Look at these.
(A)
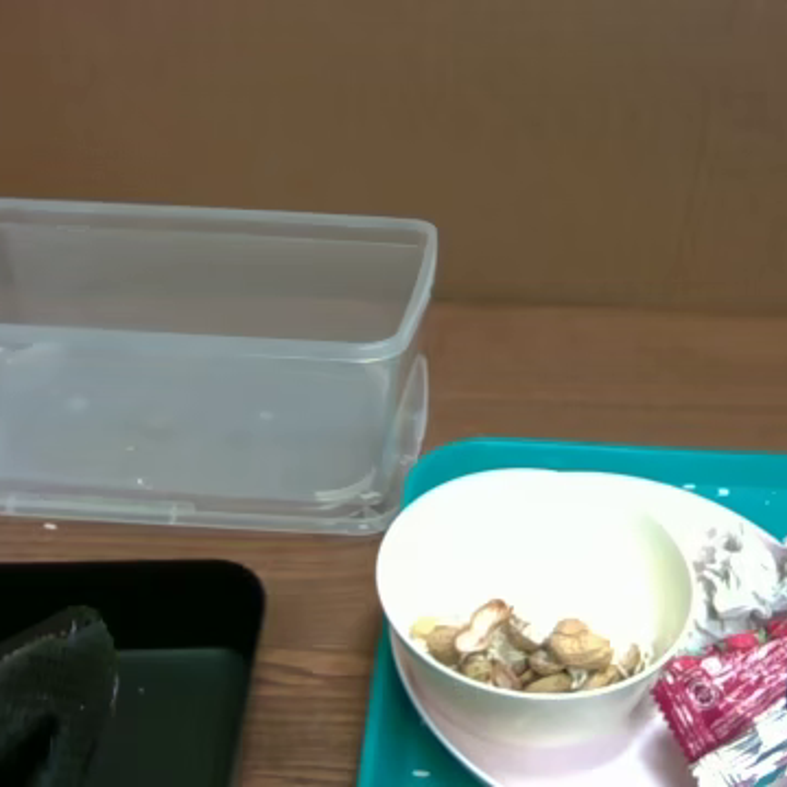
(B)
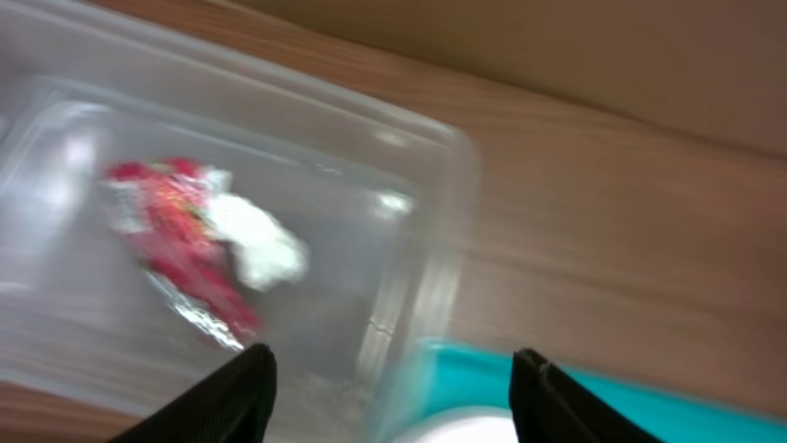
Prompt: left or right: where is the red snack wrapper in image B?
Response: left

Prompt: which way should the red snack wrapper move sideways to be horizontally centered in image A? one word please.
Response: left

